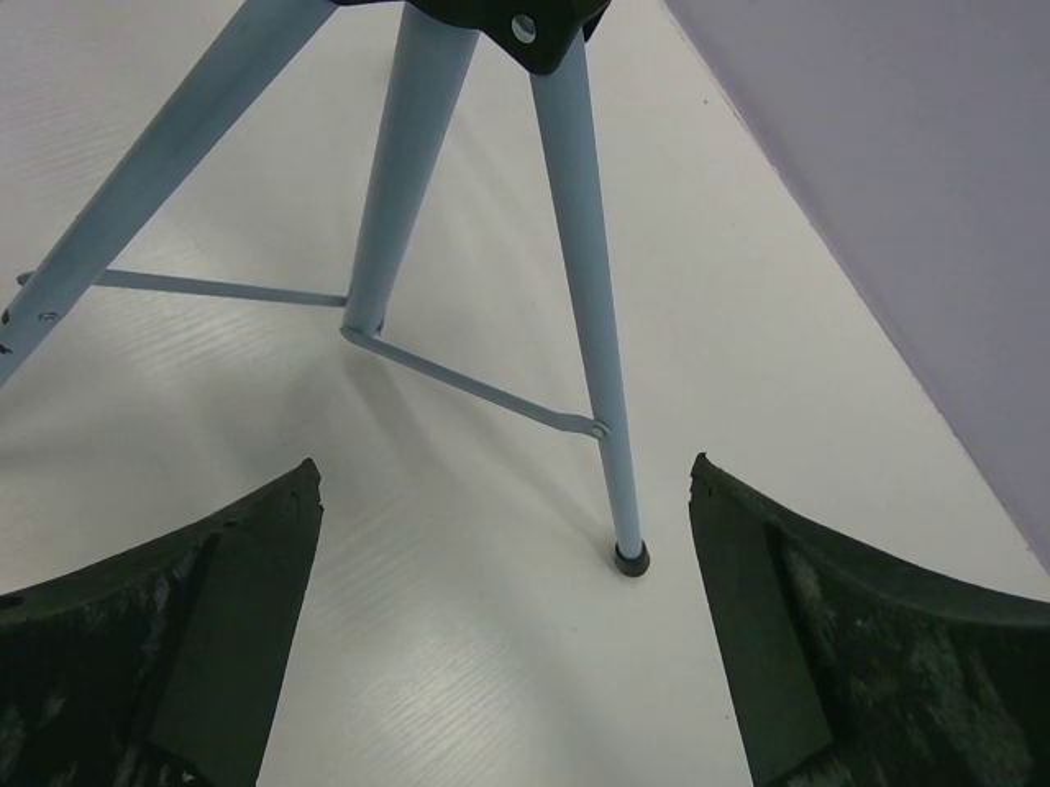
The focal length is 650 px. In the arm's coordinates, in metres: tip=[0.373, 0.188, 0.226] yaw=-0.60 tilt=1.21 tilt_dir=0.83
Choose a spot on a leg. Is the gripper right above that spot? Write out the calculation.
Leg: at (268, 31)
Going straight down, the gripper lands at: (380, 552)
Offset right in the image: about -0.060 m
Offset up in the image: about 0.080 m
Image right, in the arm's axes = (cos(yaw), sin(yaw)) = (cos(-0.60), sin(-0.60)) = (0.825, -0.565)
Image up, in the arm's axes = (-sin(yaw), cos(yaw)) = (0.565, 0.825)
Move = offset right * image right + offset up * image up = -0.060 * (0.825, -0.565) + 0.080 * (0.565, 0.825) = (-0.004, 0.100) m
Target = tip + move = (0.373, 0.188) + (-0.004, 0.100) = (0.369, 0.288) m
Length of the move = sqrt((-0.004)^2 + 0.100^2) = 0.100 m
Lined up (within 0.02 m)? 0.100 >= 0.02, so no
